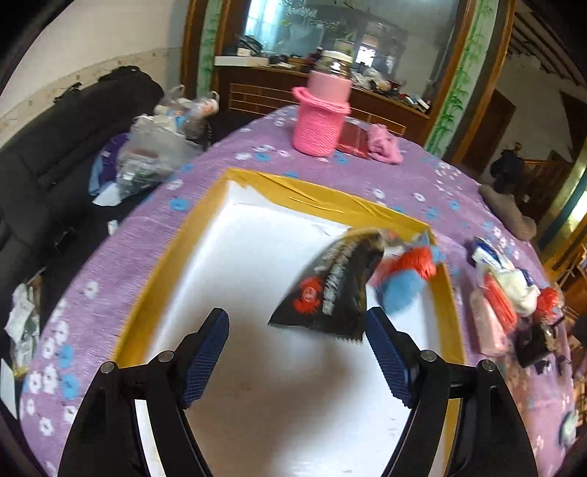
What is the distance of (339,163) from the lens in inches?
14.26

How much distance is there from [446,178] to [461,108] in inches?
36.52

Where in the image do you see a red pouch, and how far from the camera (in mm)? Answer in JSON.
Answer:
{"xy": [354, 141], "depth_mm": 413}

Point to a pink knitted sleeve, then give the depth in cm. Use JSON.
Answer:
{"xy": [321, 117], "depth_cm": 30.7}

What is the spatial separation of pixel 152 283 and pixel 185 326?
0.04 m

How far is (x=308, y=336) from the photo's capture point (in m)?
0.16

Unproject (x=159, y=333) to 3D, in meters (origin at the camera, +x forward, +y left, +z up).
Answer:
(0.131, 0.097, -0.057)

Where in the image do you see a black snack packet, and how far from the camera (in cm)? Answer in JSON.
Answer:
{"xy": [332, 290], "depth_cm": 16.0}

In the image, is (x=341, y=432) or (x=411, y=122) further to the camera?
(x=411, y=122)

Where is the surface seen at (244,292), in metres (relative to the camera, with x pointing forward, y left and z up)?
(0.176, 0.042, -0.032)

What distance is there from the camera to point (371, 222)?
0.24m

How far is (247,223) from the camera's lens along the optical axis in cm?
22.3

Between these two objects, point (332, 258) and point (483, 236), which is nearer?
point (332, 258)

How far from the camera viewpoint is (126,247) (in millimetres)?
172

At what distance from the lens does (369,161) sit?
0.40m

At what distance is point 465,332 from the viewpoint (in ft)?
0.61

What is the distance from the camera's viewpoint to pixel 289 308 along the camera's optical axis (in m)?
0.16

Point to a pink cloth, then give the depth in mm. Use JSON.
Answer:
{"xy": [385, 147], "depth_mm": 407}

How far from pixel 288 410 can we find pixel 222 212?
18.6cm

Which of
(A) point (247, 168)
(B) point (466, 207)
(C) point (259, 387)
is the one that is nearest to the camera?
(C) point (259, 387)

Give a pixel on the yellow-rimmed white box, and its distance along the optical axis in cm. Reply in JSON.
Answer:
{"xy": [323, 200], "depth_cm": 23.1}

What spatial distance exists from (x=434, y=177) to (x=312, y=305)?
47.8 cm
